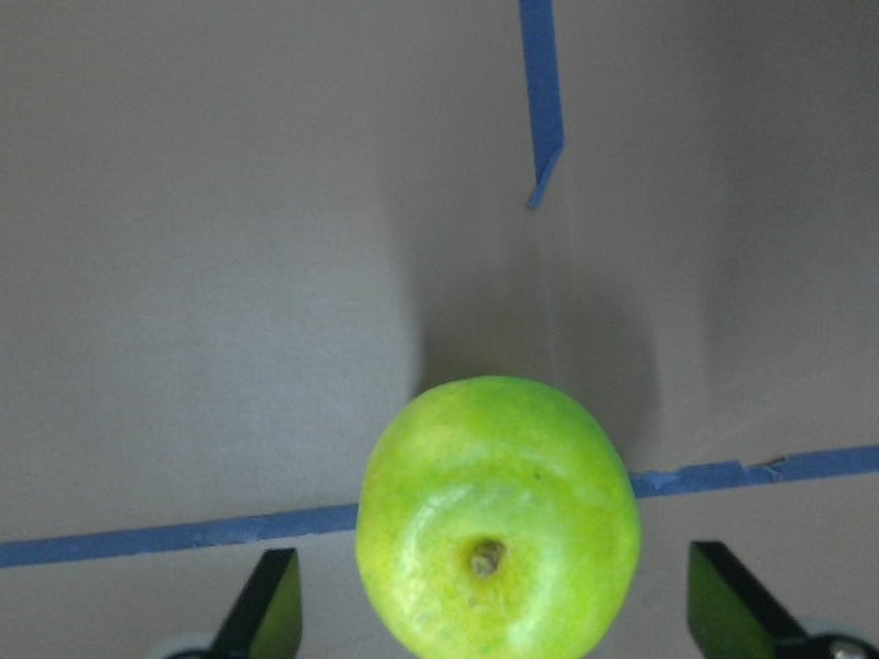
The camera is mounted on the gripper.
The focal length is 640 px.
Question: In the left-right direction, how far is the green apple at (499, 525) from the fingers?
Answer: 0.1 inches to the right

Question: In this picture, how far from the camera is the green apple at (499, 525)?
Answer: 6.3 inches

